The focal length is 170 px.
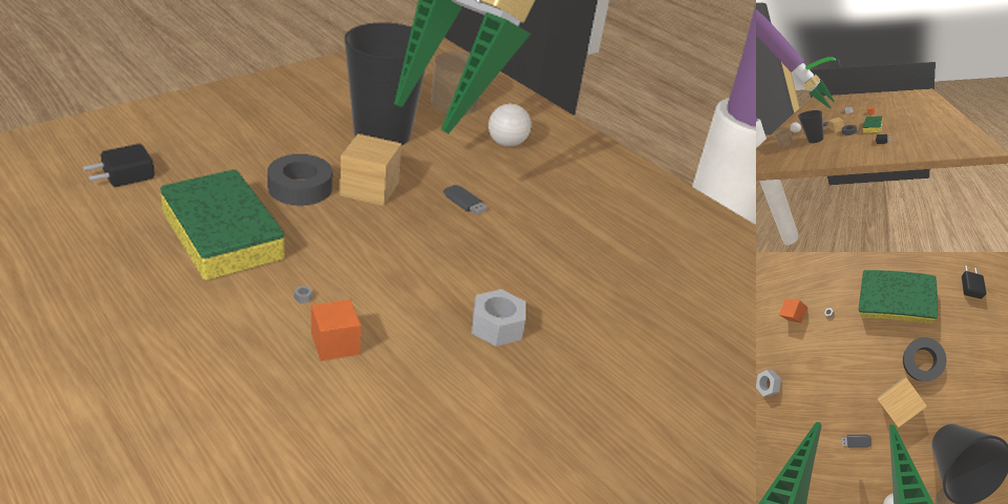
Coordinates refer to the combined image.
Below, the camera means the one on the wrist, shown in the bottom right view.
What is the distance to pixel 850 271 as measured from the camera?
0.831ft

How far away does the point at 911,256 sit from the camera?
25.0cm

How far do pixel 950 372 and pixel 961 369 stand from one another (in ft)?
0.07

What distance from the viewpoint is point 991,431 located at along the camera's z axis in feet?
0.80

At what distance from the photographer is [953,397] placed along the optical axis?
0.807 feet

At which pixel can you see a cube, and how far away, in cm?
(902, 402), 20.5 cm

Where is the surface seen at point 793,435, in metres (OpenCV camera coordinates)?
(-0.145, 0.097, 0.253)

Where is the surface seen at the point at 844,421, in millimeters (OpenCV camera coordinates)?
(-56, 65, 251)

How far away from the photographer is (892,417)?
20.6 cm

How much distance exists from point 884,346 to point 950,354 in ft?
0.33

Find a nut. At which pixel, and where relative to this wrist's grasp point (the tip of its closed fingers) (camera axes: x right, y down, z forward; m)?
(828, 310), offset (-0.058, -0.151, 0.095)

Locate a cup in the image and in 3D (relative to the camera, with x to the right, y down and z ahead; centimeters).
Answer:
[971,465], at (12.8, 12.0, 20.2)

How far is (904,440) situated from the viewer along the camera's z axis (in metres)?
0.25

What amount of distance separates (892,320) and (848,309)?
70 millimetres

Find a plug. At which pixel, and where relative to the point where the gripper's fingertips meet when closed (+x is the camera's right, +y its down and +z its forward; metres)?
(856,441), offset (-0.011, 0.048, 0.086)

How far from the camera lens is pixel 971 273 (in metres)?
0.23

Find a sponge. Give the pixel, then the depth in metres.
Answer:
(898, 296), 0.222 metres

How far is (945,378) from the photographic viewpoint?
0.810ft

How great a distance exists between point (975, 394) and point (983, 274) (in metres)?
0.22
